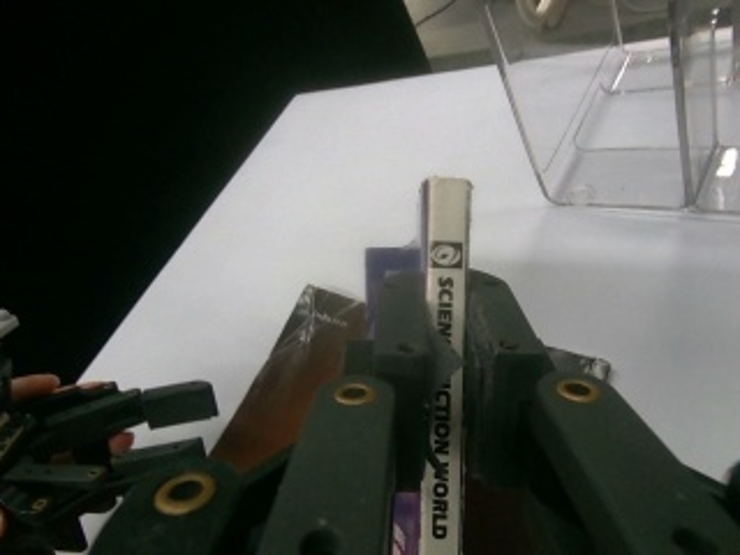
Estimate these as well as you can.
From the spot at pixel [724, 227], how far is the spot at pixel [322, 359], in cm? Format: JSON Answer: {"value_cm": 23.5}
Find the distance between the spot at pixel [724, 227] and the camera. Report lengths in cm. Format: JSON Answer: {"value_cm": 23.9}
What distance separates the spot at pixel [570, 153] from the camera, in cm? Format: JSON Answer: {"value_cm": 31.4}
